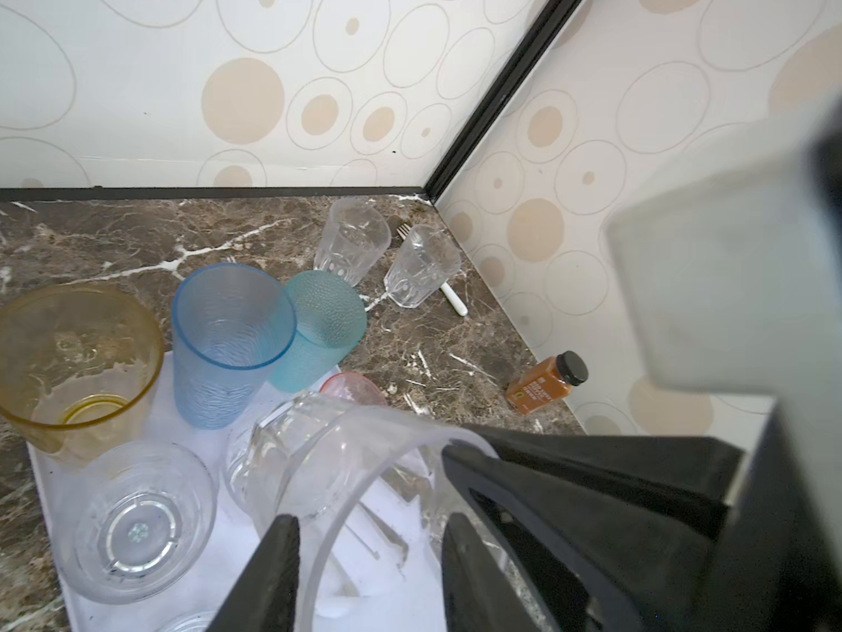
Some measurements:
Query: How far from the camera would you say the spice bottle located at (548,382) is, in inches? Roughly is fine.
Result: 20 in.
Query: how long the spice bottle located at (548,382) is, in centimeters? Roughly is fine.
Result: 11 cm.
